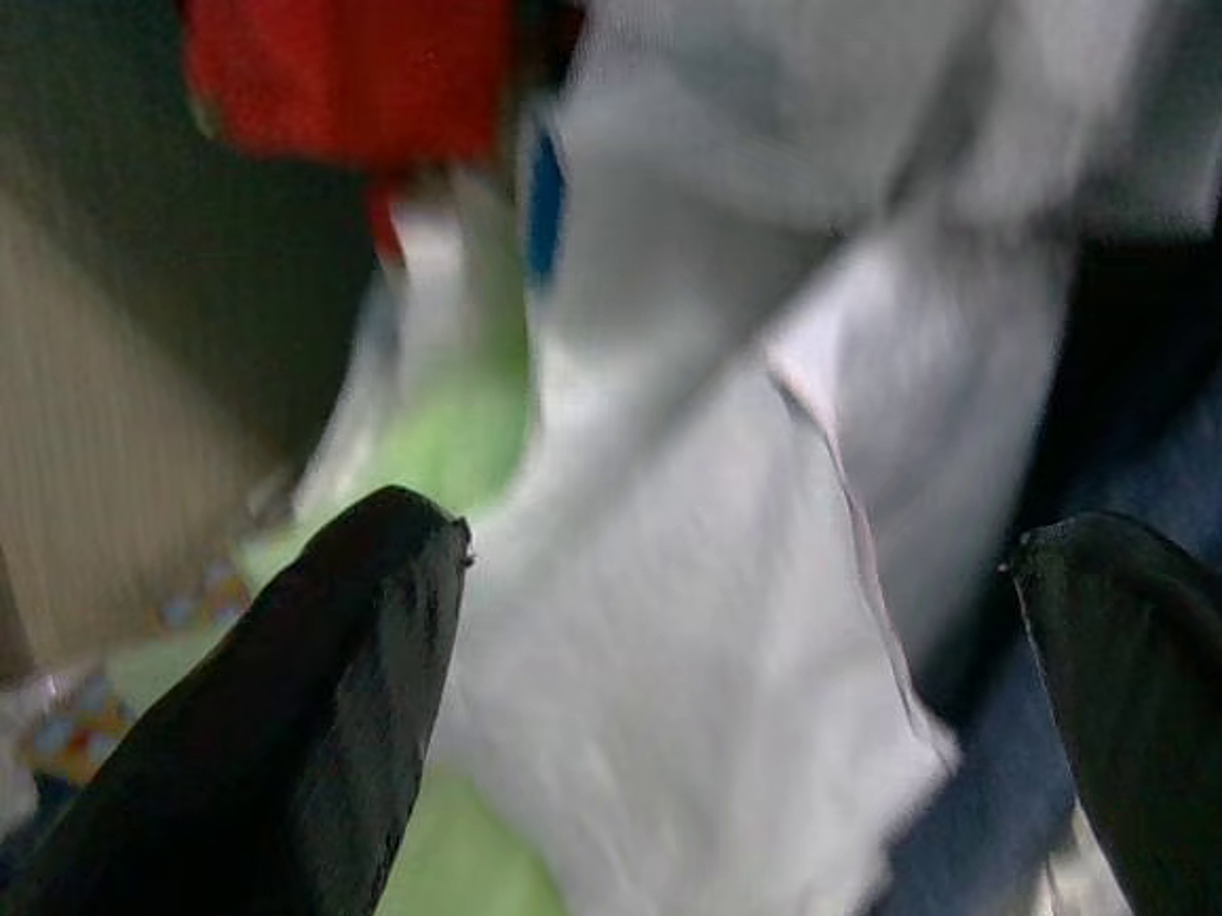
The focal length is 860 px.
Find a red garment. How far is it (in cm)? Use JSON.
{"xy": [353, 83], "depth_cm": 17.7}
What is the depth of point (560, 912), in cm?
28.1
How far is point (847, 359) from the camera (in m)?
0.202
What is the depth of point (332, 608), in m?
0.070
